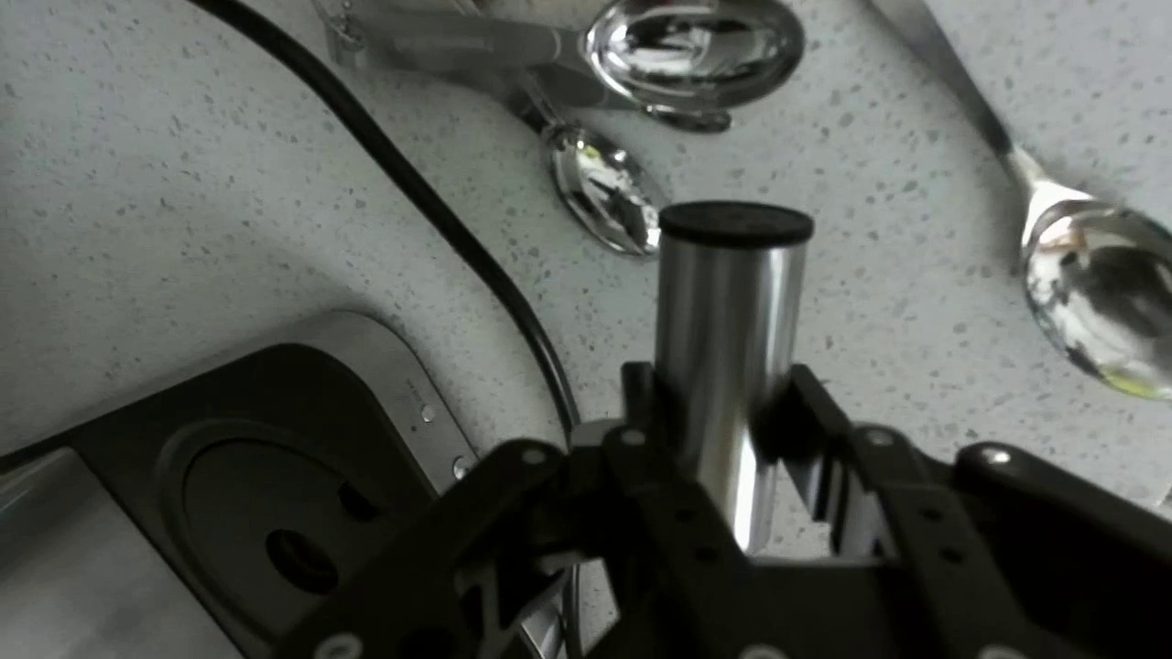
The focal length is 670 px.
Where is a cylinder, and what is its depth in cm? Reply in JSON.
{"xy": [728, 303], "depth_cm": 13.7}
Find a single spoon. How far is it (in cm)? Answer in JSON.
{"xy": [1103, 284], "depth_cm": 16.5}
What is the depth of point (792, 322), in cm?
14.4
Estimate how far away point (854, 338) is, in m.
0.20
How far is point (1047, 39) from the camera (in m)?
0.15
